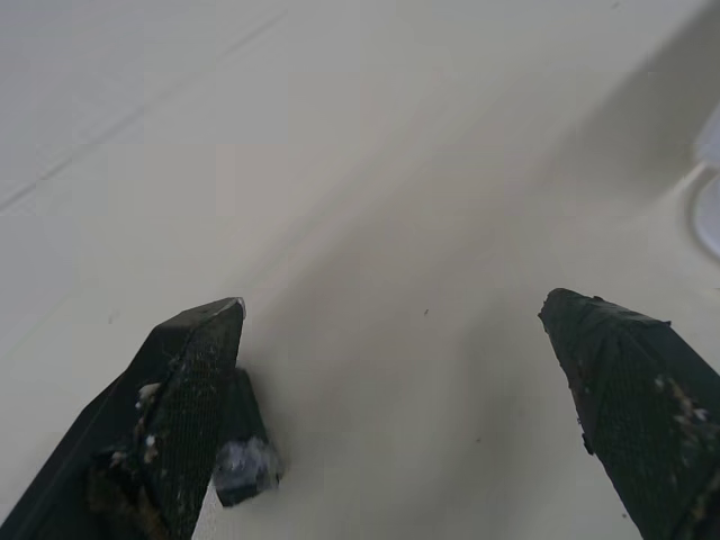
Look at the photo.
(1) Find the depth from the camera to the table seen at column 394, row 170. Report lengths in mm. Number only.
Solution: 176
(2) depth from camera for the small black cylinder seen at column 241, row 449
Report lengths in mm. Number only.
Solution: 125
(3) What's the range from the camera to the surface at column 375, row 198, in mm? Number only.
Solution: 172
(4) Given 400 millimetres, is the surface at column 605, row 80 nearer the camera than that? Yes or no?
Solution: Yes.
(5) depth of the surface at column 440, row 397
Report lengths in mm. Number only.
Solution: 137
